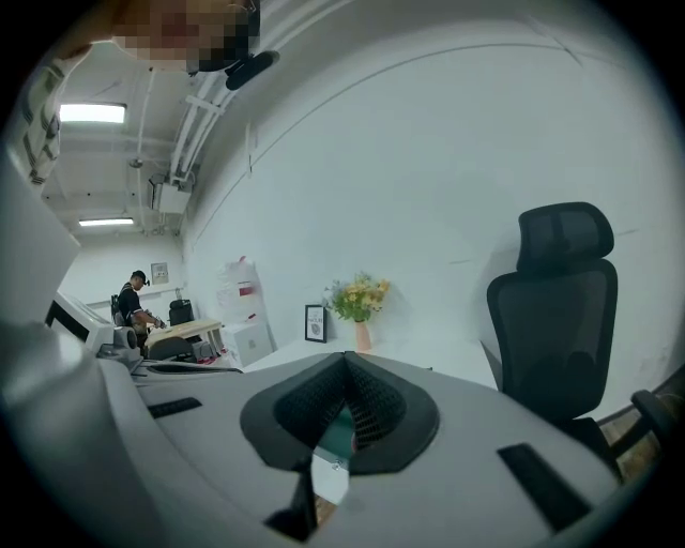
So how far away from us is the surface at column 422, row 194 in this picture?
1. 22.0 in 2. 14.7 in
1
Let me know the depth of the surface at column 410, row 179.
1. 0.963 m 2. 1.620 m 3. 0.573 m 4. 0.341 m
3
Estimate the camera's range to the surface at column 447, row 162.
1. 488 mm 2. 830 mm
1
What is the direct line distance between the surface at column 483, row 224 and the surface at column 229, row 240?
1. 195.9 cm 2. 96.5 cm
1
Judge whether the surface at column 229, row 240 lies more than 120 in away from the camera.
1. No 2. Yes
1
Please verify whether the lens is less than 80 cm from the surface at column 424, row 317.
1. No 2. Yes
2
